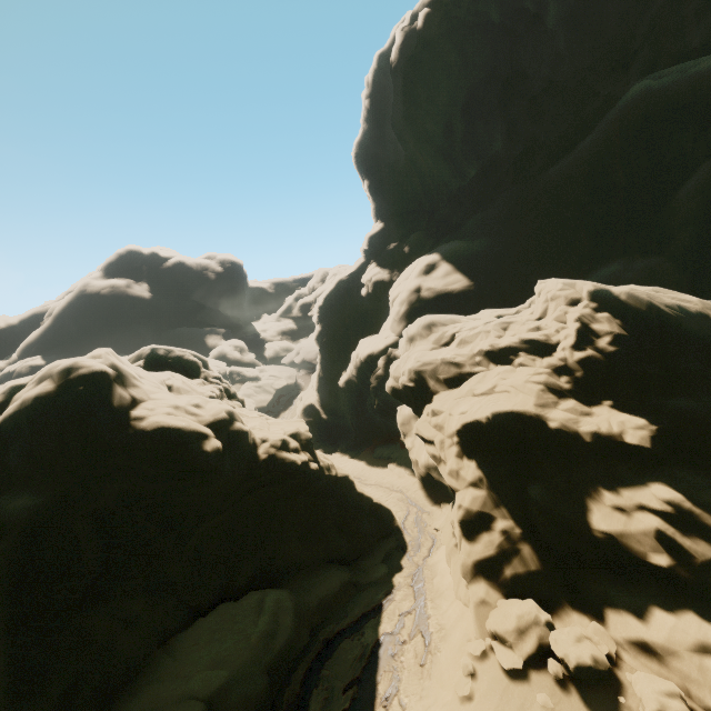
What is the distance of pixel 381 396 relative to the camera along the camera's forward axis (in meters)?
31.2

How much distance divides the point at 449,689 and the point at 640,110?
35847mm

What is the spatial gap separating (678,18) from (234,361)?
70.4 meters

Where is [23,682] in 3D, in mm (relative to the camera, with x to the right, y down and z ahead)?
(-7667, 7564, 8219)

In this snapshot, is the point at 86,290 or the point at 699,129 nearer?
the point at 699,129

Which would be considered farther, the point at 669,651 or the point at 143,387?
the point at 143,387

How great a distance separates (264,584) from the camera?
14.7 metres

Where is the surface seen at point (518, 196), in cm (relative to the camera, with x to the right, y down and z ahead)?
(1468, -1438, 3206)

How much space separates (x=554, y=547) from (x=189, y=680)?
1116cm

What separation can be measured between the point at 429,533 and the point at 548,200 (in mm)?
27322

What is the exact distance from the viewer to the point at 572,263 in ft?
85.0

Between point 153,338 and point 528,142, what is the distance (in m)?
76.6

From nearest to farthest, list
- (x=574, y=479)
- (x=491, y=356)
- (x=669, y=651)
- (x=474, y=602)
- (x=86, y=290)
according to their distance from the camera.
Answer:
(x=669, y=651)
(x=474, y=602)
(x=574, y=479)
(x=491, y=356)
(x=86, y=290)

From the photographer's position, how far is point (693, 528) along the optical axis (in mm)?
10031

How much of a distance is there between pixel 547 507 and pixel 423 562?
778 centimetres

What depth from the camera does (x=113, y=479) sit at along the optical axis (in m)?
10.3

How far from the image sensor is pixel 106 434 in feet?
32.6

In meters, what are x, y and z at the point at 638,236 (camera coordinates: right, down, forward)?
(19.04, -8.04, 23.94)

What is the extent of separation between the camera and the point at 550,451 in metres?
12.8

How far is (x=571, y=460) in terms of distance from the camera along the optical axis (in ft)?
40.5

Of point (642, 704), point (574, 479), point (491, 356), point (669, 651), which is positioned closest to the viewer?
point (642, 704)

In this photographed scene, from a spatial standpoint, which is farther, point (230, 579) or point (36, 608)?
point (230, 579)

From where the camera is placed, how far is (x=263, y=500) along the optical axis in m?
14.9
